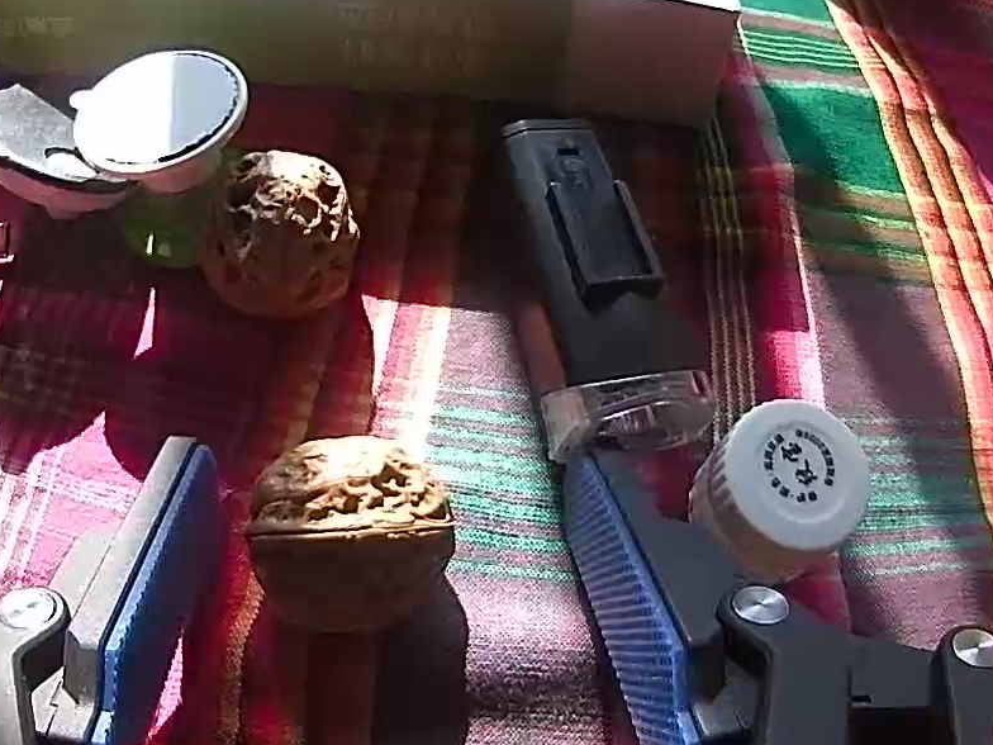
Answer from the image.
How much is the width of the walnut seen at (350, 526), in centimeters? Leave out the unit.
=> 2.9
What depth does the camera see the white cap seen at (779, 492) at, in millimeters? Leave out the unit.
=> 104
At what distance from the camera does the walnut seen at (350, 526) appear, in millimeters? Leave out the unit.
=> 99
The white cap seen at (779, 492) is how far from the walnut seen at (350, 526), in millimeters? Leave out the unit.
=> 65
